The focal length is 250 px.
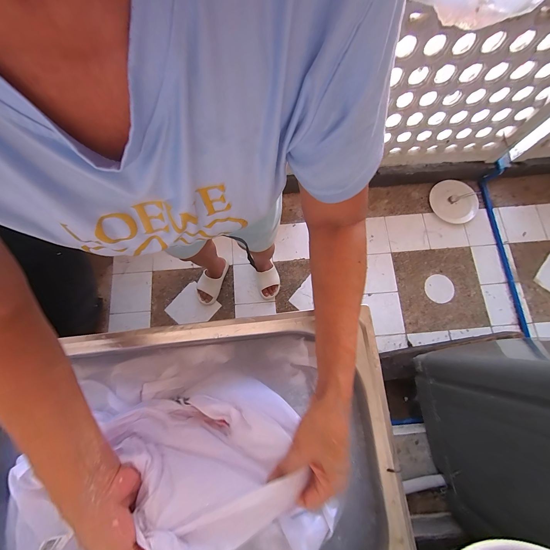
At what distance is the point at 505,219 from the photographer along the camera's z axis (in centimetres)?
131.0

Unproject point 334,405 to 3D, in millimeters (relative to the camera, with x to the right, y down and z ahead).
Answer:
(61, 133, 257)

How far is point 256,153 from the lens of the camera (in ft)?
0.641

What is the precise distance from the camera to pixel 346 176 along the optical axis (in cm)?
22.9

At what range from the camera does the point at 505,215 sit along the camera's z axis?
1.310 m

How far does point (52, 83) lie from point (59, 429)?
315 mm

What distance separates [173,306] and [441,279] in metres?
1.304

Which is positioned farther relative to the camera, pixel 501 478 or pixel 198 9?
pixel 501 478

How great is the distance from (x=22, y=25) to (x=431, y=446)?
132.0cm

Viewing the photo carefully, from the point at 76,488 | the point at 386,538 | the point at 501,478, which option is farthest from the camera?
the point at 501,478

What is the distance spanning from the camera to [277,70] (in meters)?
0.144

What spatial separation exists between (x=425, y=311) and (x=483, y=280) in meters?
0.325

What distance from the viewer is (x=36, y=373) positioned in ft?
0.868

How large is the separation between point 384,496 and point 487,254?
1354 mm

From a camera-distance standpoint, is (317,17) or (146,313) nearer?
(317,17)

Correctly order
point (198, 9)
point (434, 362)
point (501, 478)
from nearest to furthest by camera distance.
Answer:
point (198, 9), point (501, 478), point (434, 362)

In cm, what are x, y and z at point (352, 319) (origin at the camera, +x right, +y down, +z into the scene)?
(8.8, 5.0, 28.5)

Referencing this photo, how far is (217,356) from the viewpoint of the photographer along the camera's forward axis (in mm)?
422

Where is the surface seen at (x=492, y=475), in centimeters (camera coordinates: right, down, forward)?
(57.2, 52.9, 66.3)

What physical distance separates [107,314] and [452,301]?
1.665 m

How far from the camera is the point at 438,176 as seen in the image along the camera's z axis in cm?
129.3

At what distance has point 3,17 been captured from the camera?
10.2cm
